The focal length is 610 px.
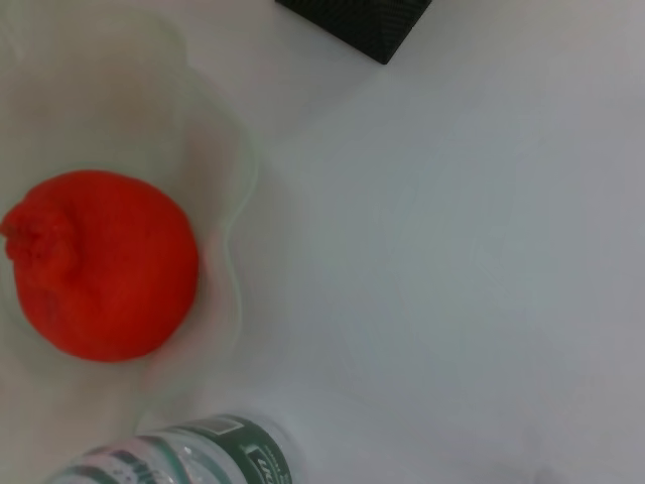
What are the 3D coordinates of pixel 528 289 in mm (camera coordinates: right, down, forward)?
(90, 19, 261)

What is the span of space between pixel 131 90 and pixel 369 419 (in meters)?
0.198

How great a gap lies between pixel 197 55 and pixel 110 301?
13.7 cm

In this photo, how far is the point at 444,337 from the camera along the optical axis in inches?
10.39

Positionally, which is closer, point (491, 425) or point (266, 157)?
point (491, 425)

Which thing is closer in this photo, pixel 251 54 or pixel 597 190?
pixel 597 190

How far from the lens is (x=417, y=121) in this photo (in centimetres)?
28.3

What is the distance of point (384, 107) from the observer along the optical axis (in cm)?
28.7

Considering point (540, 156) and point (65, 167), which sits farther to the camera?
point (65, 167)

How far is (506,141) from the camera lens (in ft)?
0.897

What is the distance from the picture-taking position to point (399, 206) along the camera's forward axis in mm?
277

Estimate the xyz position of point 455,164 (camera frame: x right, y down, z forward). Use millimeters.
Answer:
(62, -36, 276)

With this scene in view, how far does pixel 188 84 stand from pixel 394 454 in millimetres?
200

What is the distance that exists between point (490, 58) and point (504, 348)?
0.130 m

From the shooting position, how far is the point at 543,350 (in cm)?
25.6

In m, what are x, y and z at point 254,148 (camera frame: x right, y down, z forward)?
(-0.029, -0.046, 0.296)

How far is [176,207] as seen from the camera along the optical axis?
280 mm

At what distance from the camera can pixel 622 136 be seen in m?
0.264

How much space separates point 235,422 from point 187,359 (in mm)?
53

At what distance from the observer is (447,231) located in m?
0.271

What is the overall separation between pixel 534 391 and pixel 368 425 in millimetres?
70
